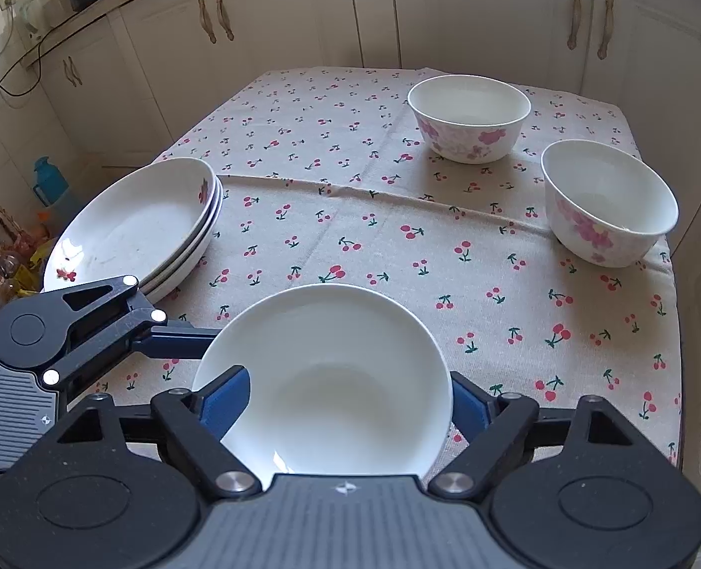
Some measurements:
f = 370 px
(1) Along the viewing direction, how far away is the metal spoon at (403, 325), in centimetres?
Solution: I don't see a metal spoon.
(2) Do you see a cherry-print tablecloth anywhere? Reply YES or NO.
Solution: YES
